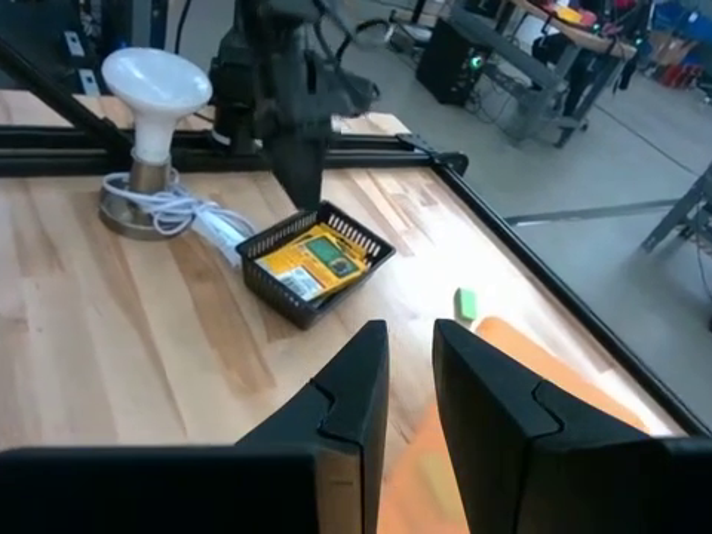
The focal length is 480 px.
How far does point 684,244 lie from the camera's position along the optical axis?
122.23 inches

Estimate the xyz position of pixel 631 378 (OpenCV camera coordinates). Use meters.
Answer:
(0.359, 0.146, 0.620)

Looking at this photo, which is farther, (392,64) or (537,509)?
(392,64)

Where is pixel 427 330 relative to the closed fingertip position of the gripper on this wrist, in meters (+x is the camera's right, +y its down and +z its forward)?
(0.069, 0.055, 0.457)

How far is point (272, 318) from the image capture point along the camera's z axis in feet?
1.645

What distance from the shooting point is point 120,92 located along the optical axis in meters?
0.426

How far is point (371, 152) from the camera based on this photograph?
0.824 meters

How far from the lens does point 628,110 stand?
198.27 inches

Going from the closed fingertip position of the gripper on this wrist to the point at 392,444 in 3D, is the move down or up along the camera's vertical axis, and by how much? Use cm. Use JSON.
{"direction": "down", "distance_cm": 14.2}

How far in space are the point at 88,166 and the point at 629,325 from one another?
7.871 ft

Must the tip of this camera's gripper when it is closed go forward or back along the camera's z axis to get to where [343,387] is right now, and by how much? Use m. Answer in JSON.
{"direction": "back", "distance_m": 0.034}

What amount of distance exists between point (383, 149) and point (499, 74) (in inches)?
122.62

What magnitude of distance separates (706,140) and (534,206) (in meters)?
3.544

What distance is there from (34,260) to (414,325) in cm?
38.7

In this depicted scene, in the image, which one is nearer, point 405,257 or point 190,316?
point 190,316

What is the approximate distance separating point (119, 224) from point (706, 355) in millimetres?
2690

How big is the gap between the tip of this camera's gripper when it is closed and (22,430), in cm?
36.4

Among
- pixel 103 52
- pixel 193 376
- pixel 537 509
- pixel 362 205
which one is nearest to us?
pixel 537 509

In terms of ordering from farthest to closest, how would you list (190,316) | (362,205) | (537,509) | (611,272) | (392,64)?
(392,64)
(611,272)
(362,205)
(190,316)
(537,509)

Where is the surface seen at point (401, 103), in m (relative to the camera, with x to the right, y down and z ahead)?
(0.315, -1.133, 3.357)

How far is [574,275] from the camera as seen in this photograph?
2.454 metres

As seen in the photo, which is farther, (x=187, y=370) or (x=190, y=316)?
(x=190, y=316)

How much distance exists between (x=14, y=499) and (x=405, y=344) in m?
0.508

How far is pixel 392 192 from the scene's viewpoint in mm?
768

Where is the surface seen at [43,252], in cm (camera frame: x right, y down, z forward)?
(-29.6, -1.3, 47.0)

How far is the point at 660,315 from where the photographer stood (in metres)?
2.434

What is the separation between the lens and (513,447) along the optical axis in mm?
68
